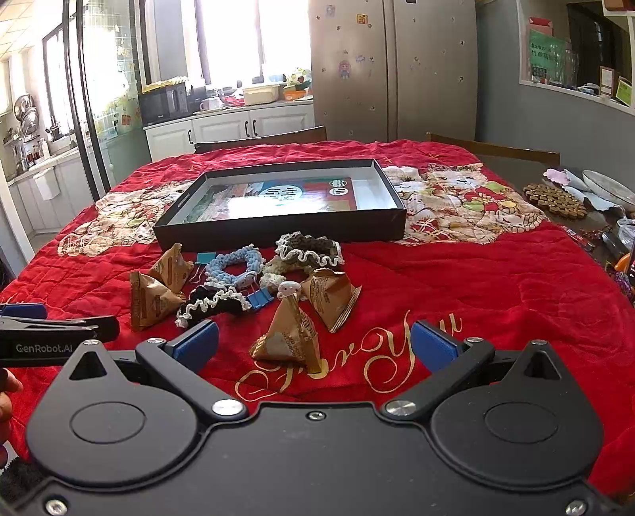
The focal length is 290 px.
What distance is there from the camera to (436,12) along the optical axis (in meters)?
1.070

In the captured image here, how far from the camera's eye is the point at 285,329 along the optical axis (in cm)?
20.9

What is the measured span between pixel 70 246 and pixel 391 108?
4.956 feet

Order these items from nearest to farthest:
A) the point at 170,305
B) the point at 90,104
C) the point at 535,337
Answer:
the point at 535,337 < the point at 170,305 < the point at 90,104

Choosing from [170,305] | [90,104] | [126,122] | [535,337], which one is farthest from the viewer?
[126,122]

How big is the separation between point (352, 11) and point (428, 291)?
152.2cm

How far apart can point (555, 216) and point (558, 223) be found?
0.039m

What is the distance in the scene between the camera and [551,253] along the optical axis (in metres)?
0.297

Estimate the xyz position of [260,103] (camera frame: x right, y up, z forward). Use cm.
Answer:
(-38.9, 103.9, 189.3)

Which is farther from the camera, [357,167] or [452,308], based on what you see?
[357,167]

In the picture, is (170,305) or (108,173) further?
(108,173)

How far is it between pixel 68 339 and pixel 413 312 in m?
0.268

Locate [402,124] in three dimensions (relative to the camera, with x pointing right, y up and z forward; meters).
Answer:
(0.466, 0.671, 1.445)

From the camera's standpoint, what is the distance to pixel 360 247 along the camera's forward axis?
0.343 meters

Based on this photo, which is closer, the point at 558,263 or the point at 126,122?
the point at 558,263

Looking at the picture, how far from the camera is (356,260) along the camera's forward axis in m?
0.323

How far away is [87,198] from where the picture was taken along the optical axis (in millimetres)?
2005

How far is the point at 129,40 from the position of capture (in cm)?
160.9

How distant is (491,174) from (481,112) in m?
1.229

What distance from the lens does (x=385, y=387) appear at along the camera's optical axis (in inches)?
7.49

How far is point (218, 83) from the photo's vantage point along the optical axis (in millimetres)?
2076

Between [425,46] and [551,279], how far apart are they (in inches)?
57.72

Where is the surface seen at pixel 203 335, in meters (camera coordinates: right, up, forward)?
(-0.045, -0.034, 0.109)
